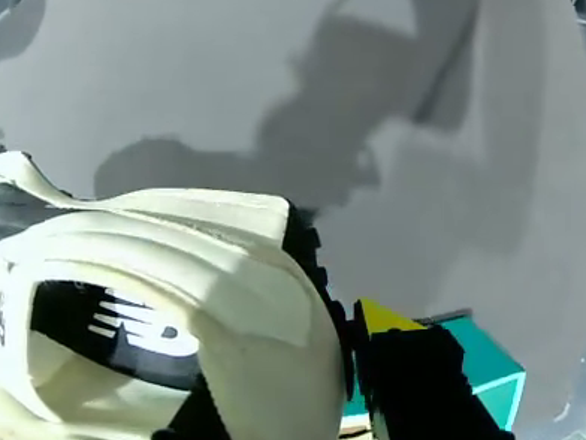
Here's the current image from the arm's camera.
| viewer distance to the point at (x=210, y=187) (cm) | 36 |
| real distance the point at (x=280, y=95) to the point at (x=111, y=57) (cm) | 25 |
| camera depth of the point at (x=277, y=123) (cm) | 34 |
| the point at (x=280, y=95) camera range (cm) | 33 |
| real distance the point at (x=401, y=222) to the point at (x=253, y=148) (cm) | 19 |
